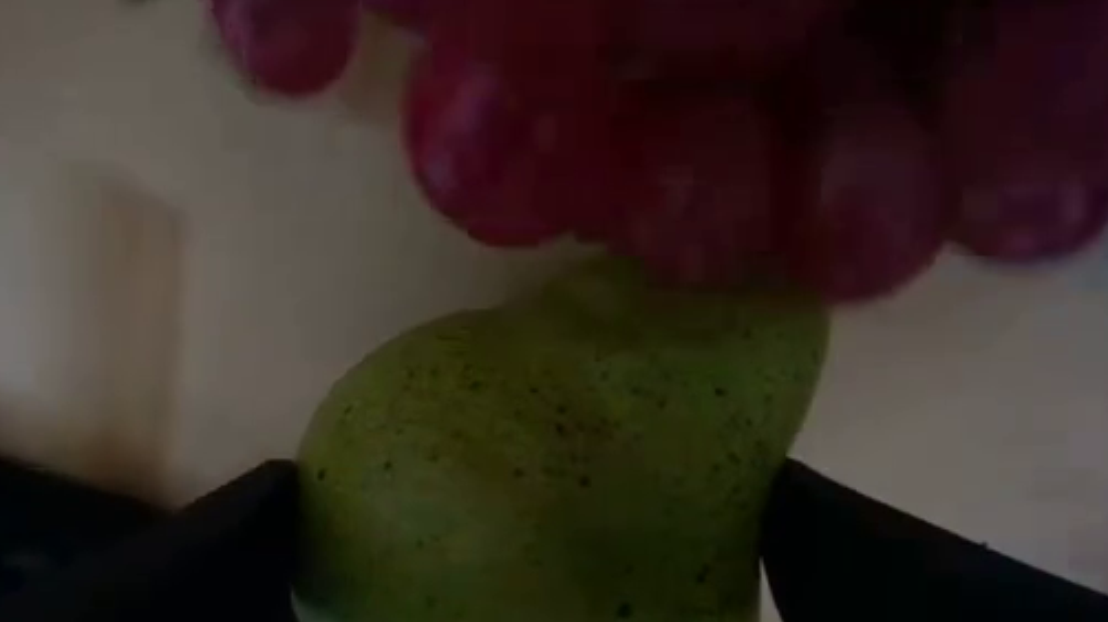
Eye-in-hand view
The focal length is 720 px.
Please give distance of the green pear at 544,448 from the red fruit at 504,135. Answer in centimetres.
3.7 centimetres
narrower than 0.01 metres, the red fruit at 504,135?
no
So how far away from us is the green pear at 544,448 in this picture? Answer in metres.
0.088 metres
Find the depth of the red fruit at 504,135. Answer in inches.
2.8 inches
